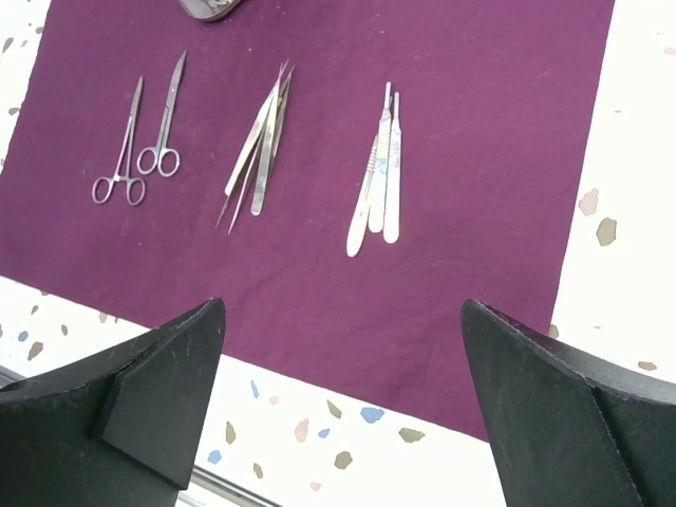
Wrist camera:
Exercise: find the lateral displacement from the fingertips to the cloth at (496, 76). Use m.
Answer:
Right by 0.117 metres.
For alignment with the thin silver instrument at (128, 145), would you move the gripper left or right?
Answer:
Left.
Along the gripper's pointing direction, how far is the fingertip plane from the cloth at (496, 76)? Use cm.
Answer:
22.9 centimetres.
